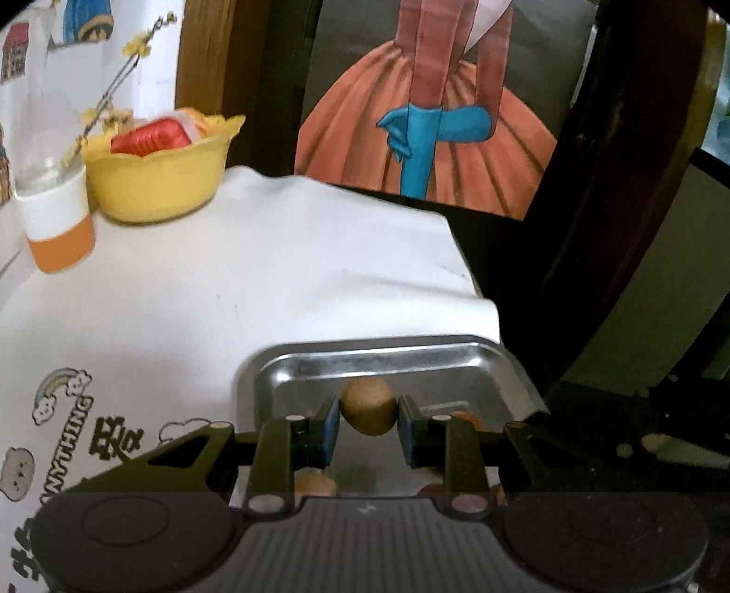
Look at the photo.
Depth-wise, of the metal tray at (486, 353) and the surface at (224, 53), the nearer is the metal tray at (486, 353).
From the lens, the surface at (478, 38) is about 55.3 centimeters away.
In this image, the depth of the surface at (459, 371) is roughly 25.1 centimeters.
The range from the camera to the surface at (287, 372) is 22.2 centimeters.
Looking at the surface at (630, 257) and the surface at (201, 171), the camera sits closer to the surface at (201, 171).
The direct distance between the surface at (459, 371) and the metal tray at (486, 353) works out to 2.7 centimeters.
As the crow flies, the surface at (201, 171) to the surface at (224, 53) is 22.3 centimeters.
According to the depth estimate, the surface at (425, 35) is 55.1 centimeters from the camera.
